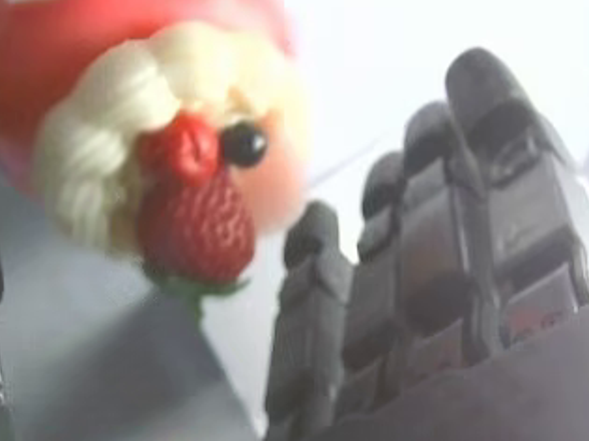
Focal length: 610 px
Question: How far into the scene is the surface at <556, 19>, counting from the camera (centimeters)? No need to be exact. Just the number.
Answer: 27

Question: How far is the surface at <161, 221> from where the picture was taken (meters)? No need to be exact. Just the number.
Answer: 0.11

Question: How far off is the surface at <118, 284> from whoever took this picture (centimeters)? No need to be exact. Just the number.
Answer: 24

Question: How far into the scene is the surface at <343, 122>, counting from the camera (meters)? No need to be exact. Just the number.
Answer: 0.24

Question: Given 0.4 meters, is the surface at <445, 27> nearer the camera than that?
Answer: Yes.

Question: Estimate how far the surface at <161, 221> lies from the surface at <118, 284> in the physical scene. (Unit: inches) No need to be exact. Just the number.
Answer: 5

